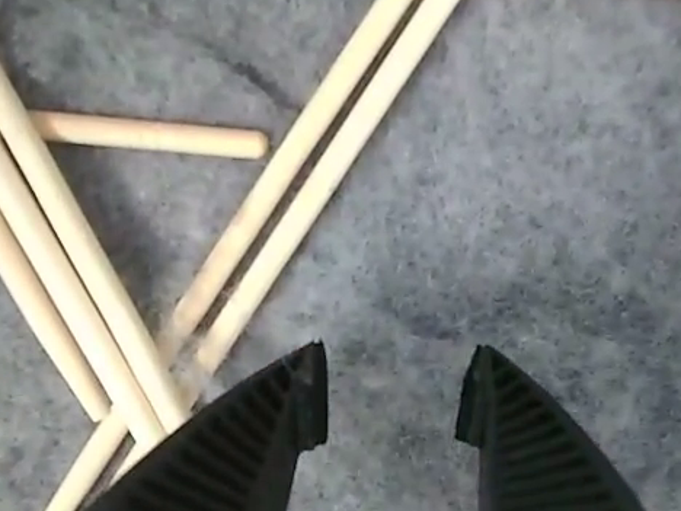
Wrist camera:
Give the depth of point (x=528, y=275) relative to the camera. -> about 13.9 cm
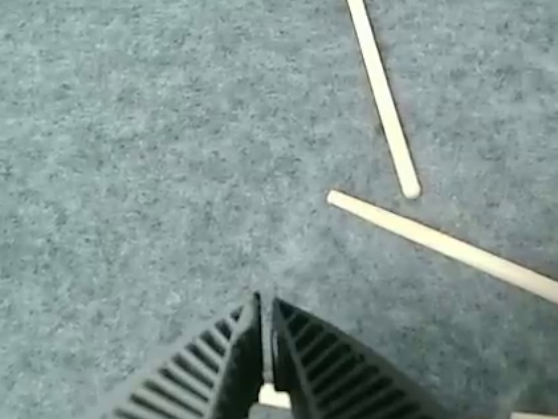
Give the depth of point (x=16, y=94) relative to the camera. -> about 23.0 cm
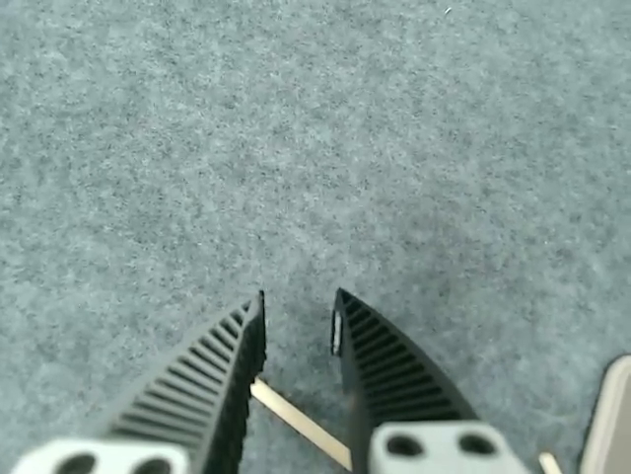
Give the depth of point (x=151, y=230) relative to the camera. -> about 16.5 cm
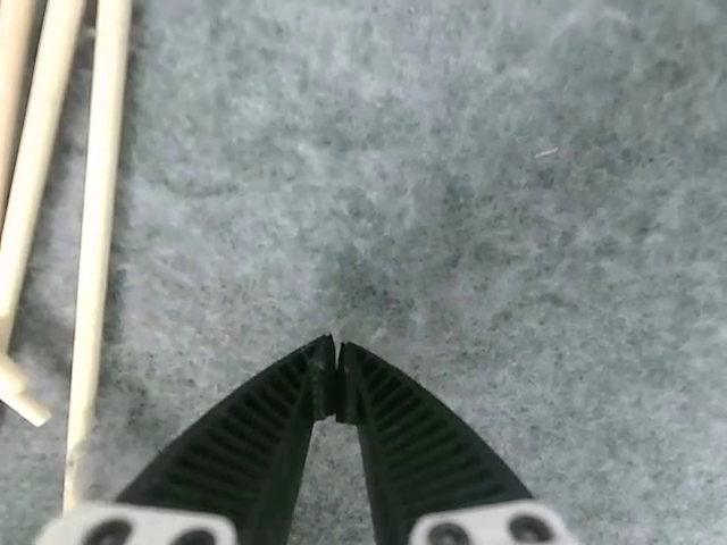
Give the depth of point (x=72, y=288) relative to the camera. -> about 12.4 cm
